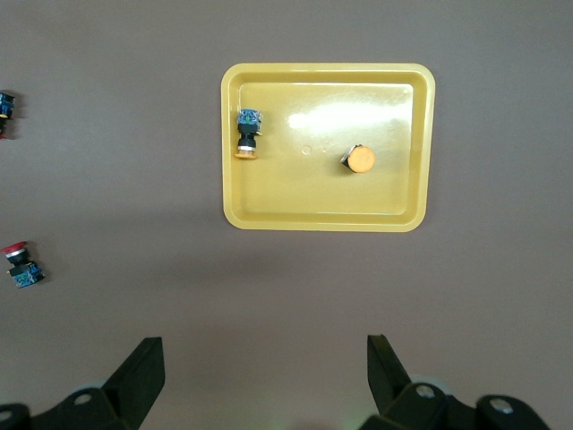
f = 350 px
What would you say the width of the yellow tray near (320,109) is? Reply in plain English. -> For the yellow tray near (320,109), the width is 33.1 cm.
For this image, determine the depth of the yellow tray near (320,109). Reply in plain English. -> From the lens, the yellow tray near (320,109) is about 56.9 cm away.
